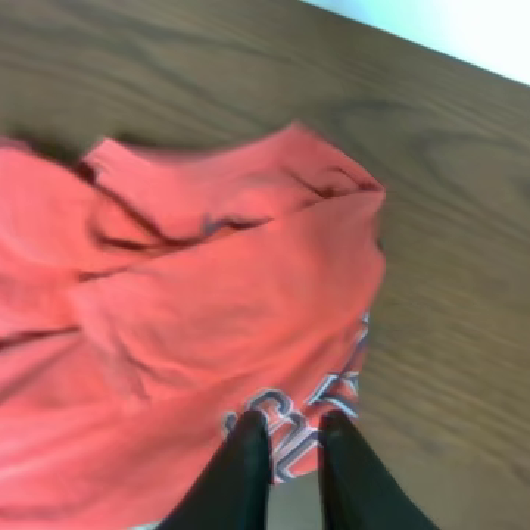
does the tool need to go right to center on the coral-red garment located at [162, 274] no
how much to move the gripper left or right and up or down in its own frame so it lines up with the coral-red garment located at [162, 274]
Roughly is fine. To center the coral-red garment located at [162, 274] on the tool axis, the gripper moves 10 cm left and 9 cm down.
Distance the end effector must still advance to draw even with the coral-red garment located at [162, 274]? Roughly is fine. Along the gripper's pointing direction, the coral-red garment located at [162, 274] lies ahead of the fingertips by 25 cm.
